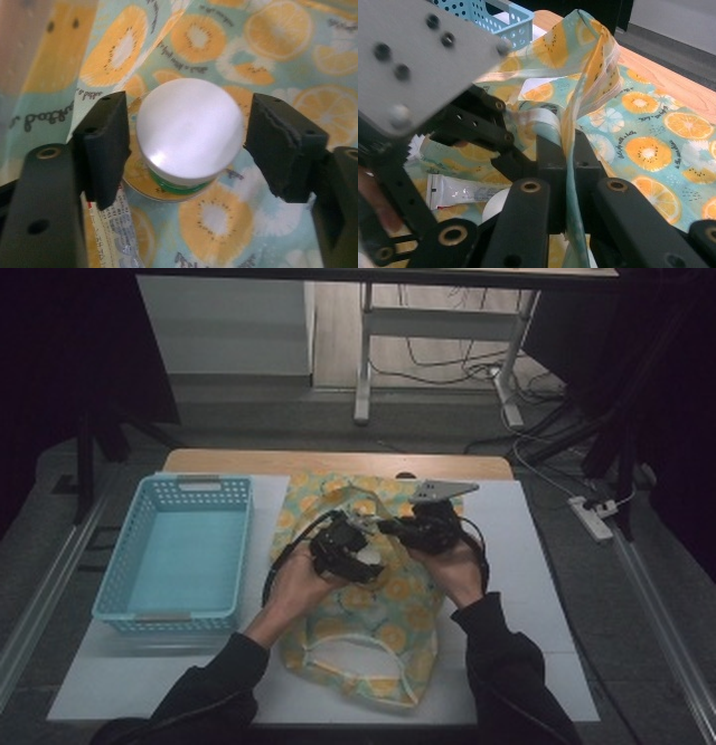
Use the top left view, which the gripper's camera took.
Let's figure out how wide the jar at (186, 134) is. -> 0.037 m
